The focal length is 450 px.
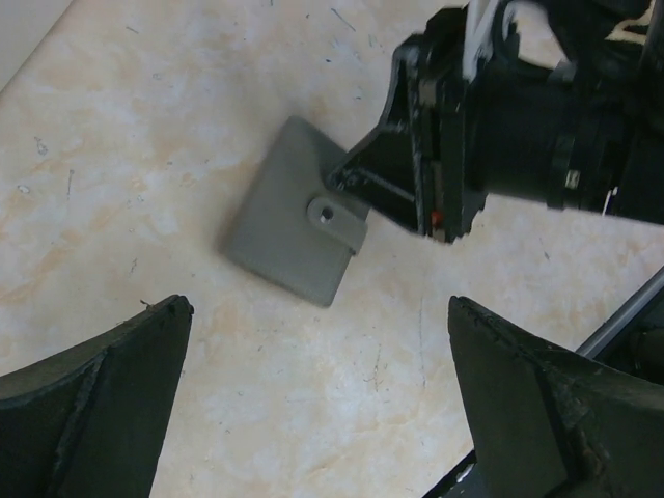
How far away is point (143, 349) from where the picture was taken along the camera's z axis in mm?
109

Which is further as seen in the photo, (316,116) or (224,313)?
(316,116)

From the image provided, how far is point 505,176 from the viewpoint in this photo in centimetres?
19.8

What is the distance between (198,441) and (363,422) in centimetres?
10.8

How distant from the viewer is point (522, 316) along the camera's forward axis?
1.232ft

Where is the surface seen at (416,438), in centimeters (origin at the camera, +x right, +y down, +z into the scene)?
(5.9, 13.3, 31.6)

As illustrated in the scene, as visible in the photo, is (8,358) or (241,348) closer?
(8,358)

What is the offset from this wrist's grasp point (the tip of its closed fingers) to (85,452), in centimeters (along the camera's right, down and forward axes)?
(-4.1, 1.9, -6.7)

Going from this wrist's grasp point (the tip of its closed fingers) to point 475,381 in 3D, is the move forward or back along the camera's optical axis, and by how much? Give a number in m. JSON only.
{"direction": "back", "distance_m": 0.025}

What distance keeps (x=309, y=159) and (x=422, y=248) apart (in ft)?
0.37

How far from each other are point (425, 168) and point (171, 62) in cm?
17.7

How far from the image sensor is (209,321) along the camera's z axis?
0.870ft

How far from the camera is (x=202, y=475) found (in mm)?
252

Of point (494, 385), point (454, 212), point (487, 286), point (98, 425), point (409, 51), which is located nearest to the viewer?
point (98, 425)

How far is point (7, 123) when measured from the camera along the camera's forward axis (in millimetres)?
233

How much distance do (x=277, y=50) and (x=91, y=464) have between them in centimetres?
28.9

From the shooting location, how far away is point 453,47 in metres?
0.18

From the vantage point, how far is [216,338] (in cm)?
26.6

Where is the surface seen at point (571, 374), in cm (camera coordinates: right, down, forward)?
(4.5, 2.3, 8.4)

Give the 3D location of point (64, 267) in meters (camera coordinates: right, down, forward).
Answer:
(-0.145, 0.010, 0.236)

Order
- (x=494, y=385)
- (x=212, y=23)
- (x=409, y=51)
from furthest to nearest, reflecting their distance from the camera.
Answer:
(x=212, y=23)
(x=409, y=51)
(x=494, y=385)

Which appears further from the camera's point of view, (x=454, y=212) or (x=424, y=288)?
(x=424, y=288)

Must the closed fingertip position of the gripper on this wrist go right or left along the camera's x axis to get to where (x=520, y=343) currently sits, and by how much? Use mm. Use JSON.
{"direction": "right", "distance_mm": 47}

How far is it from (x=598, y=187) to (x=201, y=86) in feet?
0.75

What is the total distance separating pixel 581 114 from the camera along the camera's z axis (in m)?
0.17

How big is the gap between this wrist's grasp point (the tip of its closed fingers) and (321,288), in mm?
141

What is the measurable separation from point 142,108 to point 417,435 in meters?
0.28
